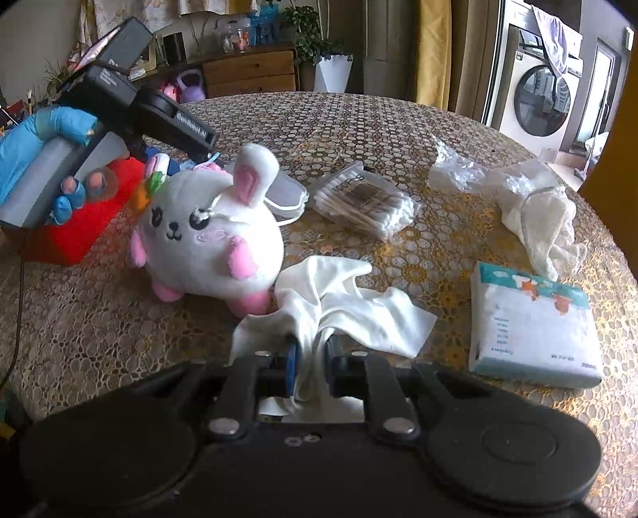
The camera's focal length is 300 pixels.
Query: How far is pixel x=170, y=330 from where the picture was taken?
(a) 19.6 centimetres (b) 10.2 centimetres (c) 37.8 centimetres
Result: a
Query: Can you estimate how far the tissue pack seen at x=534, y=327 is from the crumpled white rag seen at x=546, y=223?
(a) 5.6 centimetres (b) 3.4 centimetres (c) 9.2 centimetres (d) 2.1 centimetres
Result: c
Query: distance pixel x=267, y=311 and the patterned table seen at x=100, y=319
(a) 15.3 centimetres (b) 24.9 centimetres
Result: a
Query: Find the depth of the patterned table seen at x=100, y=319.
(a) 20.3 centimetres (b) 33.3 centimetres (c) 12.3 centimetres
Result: a
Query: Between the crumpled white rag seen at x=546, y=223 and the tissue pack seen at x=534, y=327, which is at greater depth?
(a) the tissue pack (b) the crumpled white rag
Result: b
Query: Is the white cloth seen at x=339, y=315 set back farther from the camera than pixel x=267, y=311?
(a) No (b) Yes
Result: a
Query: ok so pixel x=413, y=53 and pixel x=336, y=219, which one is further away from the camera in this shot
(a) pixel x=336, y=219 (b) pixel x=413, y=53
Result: b
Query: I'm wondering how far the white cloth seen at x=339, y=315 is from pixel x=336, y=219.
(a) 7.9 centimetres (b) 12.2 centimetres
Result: b
